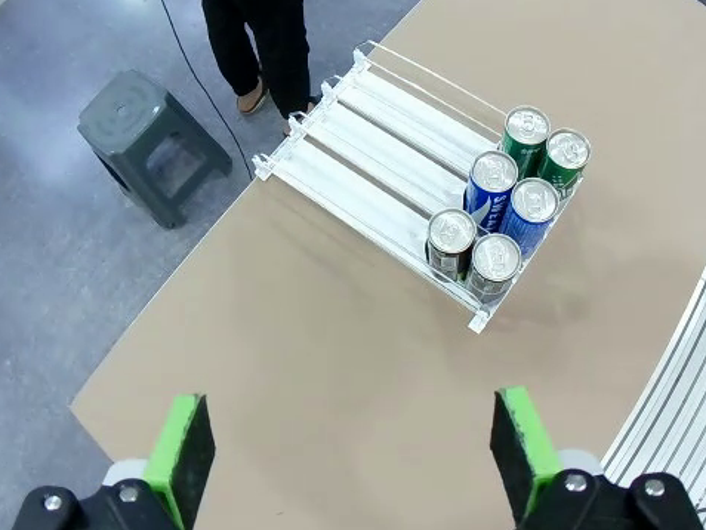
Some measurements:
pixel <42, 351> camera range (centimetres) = 162.6
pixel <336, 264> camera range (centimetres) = 69.0
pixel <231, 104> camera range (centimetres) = 187.0
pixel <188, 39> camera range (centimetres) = 199.4
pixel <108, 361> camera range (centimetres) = 68.5
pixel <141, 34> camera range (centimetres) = 205.6
